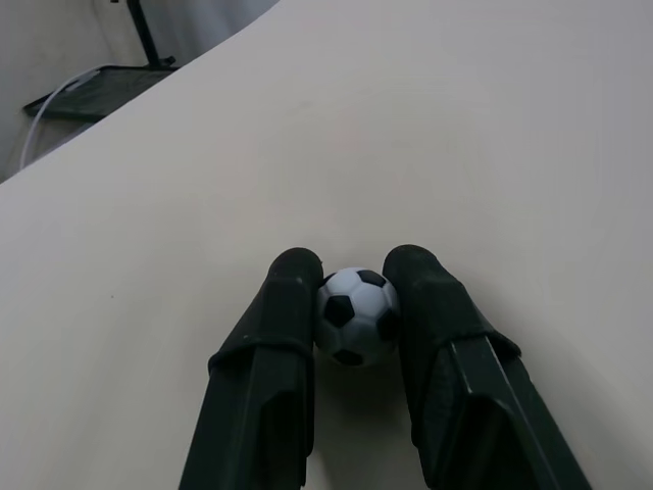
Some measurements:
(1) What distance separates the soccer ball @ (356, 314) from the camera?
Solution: around 0.080 m
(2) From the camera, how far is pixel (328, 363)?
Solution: around 0.091 m
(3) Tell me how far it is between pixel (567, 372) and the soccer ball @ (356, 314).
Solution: around 0.050 m
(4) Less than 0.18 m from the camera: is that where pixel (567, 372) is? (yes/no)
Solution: yes
